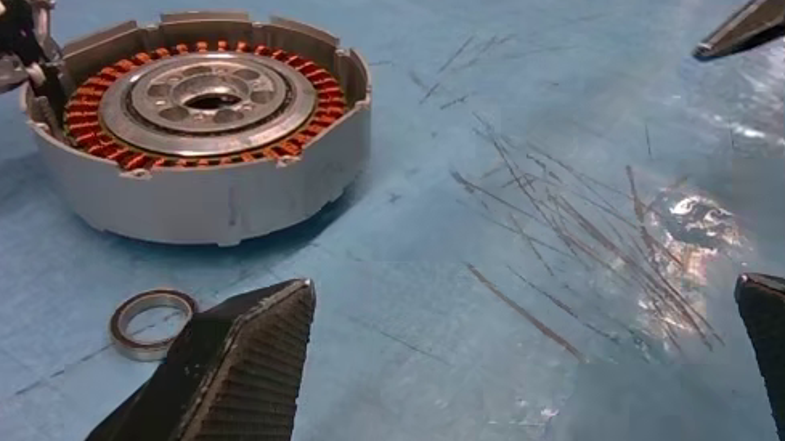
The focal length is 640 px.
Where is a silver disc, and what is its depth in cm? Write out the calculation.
Position in the image: (209, 103)
Edge pixels: (101, 104), (313, 104)
Size in the image = 313 - 101 = 212 px
True size ≈ 5.9 cm
Depth = focal length * true size / size in the image = 640 * 5.9 / 212 = 17.8 cm
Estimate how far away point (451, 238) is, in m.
0.194
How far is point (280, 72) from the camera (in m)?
0.205
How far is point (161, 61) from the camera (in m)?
0.200
